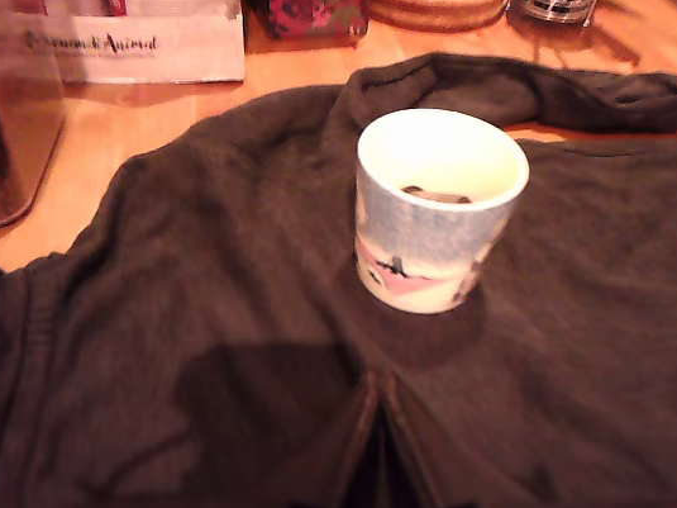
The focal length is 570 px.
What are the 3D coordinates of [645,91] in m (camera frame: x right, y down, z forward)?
(0.246, -0.130, 0.455)

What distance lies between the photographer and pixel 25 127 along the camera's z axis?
0.332m

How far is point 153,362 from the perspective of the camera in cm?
26.4

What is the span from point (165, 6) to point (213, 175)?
162 mm

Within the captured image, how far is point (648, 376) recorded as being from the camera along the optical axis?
11.07 inches

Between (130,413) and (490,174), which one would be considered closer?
(130,413)

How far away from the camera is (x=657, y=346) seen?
295 mm

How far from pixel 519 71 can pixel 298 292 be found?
27.5cm

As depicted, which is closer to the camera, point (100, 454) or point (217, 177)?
point (100, 454)

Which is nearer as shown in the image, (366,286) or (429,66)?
(366,286)

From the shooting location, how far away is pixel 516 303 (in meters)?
0.311

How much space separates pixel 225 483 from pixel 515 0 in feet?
1.821

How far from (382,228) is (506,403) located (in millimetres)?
101

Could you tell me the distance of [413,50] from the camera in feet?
1.745

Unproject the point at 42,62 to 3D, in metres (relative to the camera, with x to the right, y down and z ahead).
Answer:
(-0.185, -0.119, 0.367)

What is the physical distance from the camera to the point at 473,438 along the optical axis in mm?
253

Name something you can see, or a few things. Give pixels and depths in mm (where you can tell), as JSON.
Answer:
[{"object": "mug", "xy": [439, 208], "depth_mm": 246}, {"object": "printed white box", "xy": [137, 13], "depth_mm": 412}, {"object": "bench", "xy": [239, 103]}]

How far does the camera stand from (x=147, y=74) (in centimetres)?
44.3
